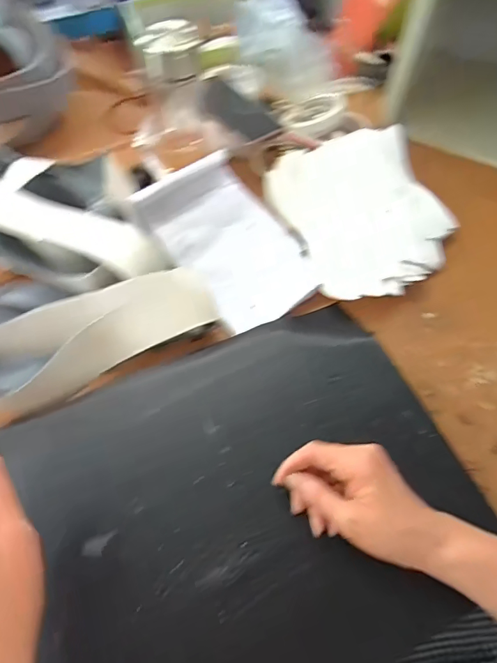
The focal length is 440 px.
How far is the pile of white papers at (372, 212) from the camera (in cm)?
59.7
